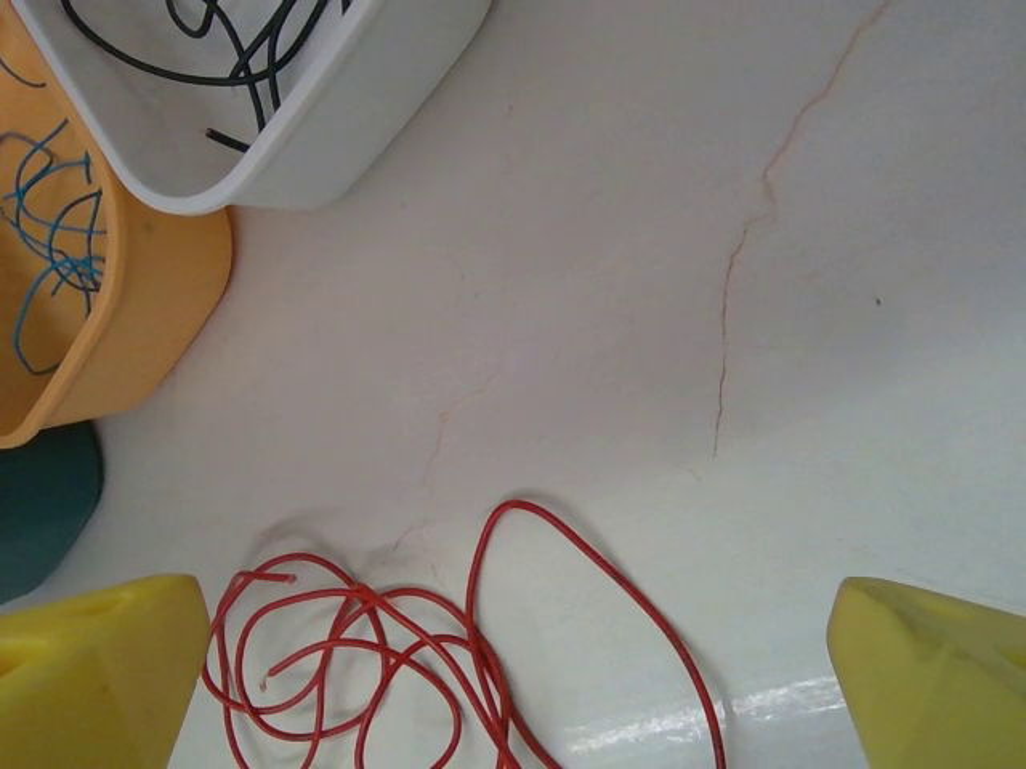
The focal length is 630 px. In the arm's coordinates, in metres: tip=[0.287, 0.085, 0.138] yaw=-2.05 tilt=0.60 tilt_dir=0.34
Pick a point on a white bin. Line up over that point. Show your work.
White bin: pixel (337, 152)
Spot straight below the gripper: (688, 464)
Offset right in the picture ≈ -0.117 m
Offset up in the picture ≈ 0.105 m
Picture right, in the arm's axes = (cos(yaw), sin(yaw)) = (cos(-2.05), sin(-2.05)) = (-0.461, -0.887)
Picture up, in the arm's axes = (-sin(yaw), cos(yaw)) = (0.887, -0.461)
Move = offset right × picture right + offset up × picture up = -0.117 × (-0.461, -0.887) + 0.105 × (0.887, -0.461) = (0.147, 0.055) m
Target = tip + move = (0.287, 0.085) + (0.147, 0.055) = (0.434, 0.140) m
Distance to move = √(0.147² + 0.055²) = 0.157 m
Lined up already (within 0.02 m)? 0.157 ≥ 0.02, so no
